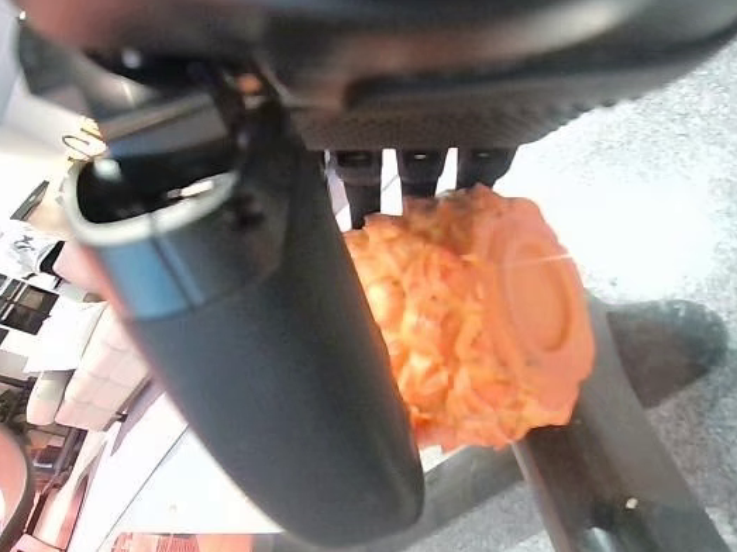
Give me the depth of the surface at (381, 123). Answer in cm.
Approximately 6.5 centimetres
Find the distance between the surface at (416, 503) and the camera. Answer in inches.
Approximately 3.6 inches
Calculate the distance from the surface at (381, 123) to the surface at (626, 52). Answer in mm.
Approximately 33 millimetres
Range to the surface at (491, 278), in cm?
Approximately 10.4 centimetres
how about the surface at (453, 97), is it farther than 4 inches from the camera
Nope
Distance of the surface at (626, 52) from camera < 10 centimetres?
Yep
